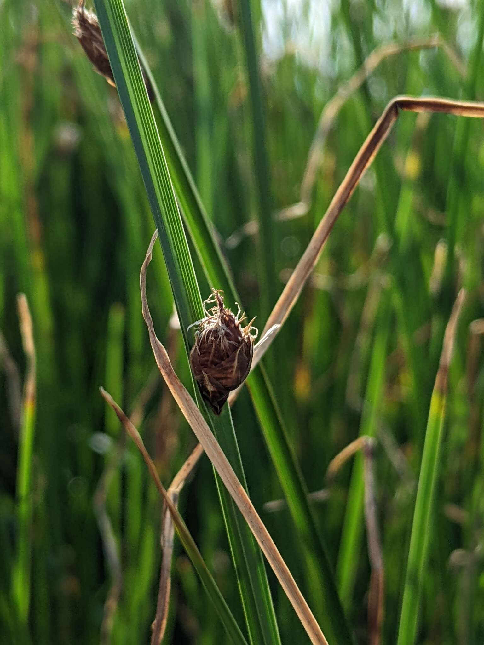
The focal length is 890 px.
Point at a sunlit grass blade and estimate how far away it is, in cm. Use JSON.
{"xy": [254, 380], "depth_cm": 14.4}
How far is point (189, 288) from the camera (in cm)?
12.7
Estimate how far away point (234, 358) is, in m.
0.126
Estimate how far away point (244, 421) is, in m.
0.192
